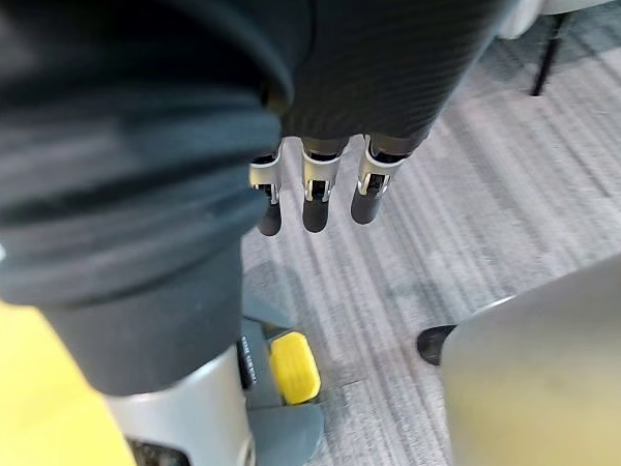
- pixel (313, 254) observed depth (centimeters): 66.9
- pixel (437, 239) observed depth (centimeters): 60.6
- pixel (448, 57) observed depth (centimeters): 6.3
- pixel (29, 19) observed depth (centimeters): 3.6
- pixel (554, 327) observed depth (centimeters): 15.1
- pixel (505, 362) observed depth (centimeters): 16.3
